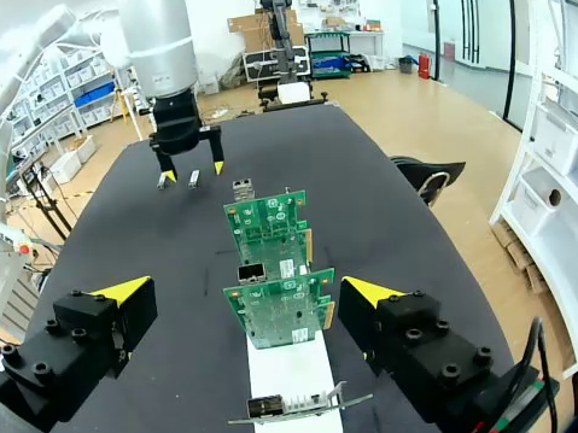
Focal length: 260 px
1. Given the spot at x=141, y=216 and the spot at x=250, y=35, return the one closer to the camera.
The spot at x=141, y=216
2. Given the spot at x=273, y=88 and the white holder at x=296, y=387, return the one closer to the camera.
The white holder at x=296, y=387
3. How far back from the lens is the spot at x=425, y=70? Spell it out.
Three hundred thirteen centimetres
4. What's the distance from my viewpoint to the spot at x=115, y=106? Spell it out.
Three hundred eighteen centimetres
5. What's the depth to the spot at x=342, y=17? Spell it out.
Two hundred ninety-two centimetres
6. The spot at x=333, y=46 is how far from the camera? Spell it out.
Three hundred fourteen centimetres
